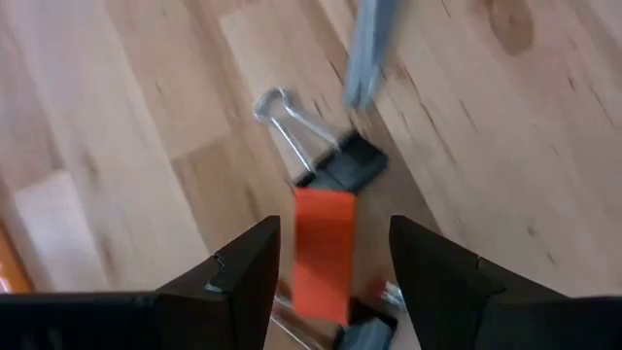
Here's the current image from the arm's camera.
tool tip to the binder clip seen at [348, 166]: 2.6 cm
